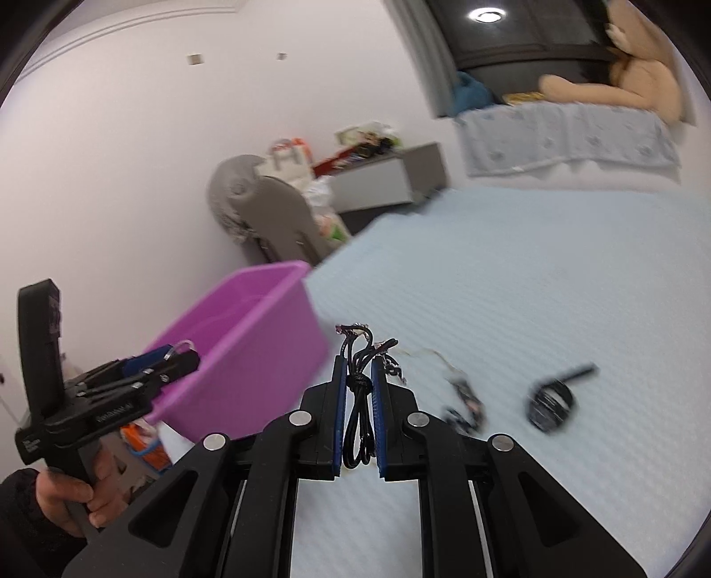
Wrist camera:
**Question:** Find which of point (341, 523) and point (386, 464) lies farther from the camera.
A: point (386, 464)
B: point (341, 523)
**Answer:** B: point (341, 523)

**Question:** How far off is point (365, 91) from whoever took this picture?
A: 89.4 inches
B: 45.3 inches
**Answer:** B: 45.3 inches

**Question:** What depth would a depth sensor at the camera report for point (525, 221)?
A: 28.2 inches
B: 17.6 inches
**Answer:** A: 28.2 inches

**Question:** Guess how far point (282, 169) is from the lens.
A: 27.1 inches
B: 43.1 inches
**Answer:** B: 43.1 inches

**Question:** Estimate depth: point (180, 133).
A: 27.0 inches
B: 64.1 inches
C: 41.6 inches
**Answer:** C: 41.6 inches

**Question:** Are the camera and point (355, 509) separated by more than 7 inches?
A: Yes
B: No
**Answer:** A: Yes

